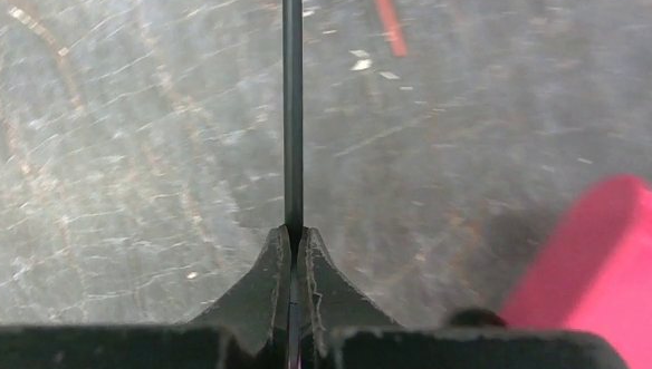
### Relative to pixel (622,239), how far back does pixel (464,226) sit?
13.9 centimetres

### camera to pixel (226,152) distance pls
27.3 centimetres

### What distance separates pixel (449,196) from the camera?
30.8 centimetres

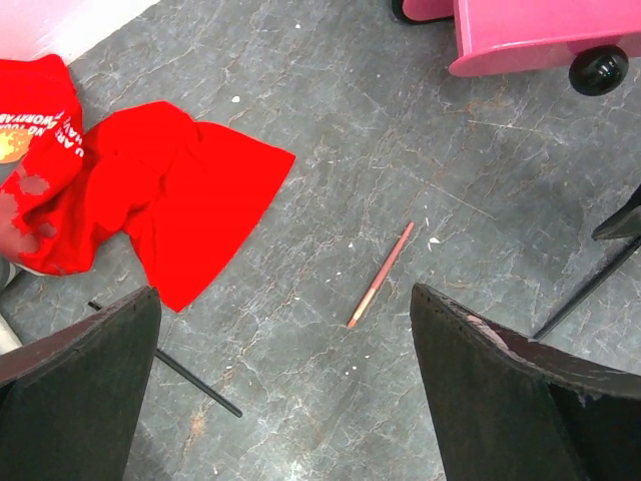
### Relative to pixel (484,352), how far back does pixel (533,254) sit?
27.5 centimetres

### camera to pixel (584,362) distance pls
8.7 centimetres

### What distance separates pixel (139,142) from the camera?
37.4 centimetres

